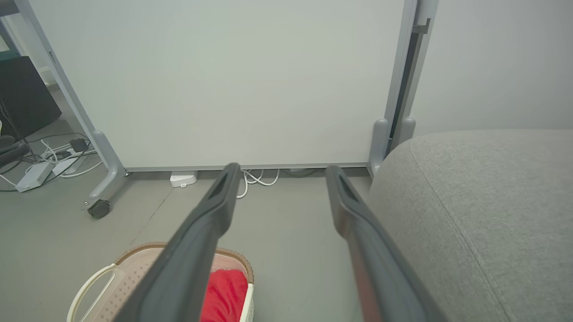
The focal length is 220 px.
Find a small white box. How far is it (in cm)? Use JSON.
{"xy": [184, 178], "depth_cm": 83.3}
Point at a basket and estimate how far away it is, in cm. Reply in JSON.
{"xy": [130, 267], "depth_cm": 43.9}
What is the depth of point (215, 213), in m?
0.08
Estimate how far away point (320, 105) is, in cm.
63.9
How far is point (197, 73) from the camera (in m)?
0.61
